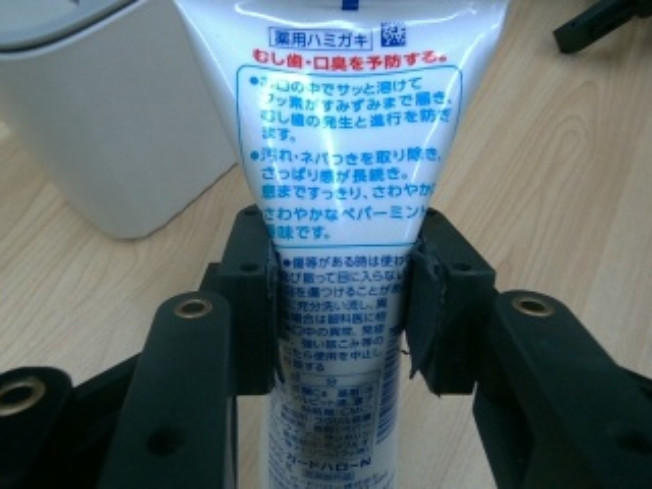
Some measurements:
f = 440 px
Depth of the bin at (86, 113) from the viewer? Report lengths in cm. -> 14.6 cm, roughly.
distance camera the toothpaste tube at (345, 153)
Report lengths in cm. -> I'd say 8.7 cm.
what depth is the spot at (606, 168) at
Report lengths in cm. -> I'd say 25.7 cm.
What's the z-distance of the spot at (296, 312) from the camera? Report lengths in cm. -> 9.5 cm.
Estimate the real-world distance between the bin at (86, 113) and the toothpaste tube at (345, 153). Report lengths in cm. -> They're about 10.8 cm apart.
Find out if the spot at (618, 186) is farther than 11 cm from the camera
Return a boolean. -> True
